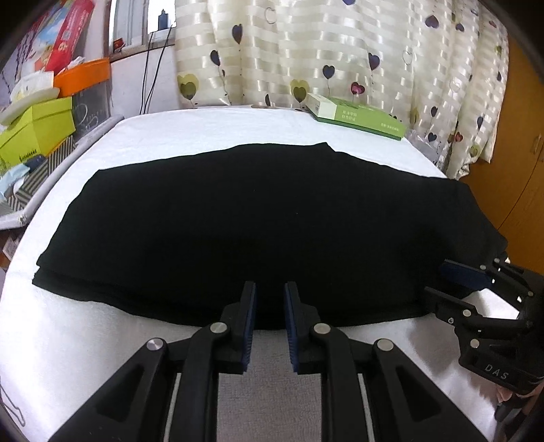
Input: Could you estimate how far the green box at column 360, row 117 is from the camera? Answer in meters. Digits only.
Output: 0.383
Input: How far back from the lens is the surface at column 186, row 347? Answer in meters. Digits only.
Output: 0.068
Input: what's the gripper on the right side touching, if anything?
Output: the black cloth
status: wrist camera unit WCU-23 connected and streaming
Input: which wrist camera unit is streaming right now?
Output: WCU-23
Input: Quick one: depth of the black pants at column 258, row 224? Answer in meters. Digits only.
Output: 0.160
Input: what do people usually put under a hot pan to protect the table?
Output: a trivet
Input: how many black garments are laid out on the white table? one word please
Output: one
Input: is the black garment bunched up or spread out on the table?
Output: spread out
